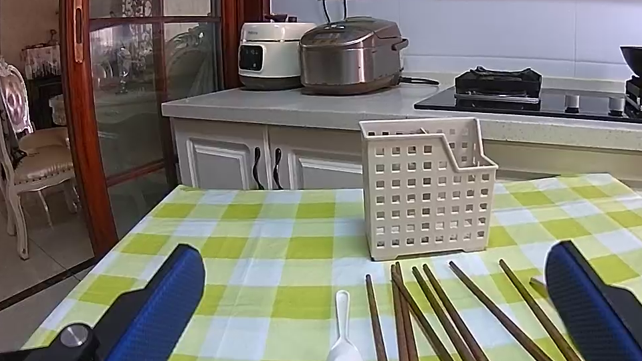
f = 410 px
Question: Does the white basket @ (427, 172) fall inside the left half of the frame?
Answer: no

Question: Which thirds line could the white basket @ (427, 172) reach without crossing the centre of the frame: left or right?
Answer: right

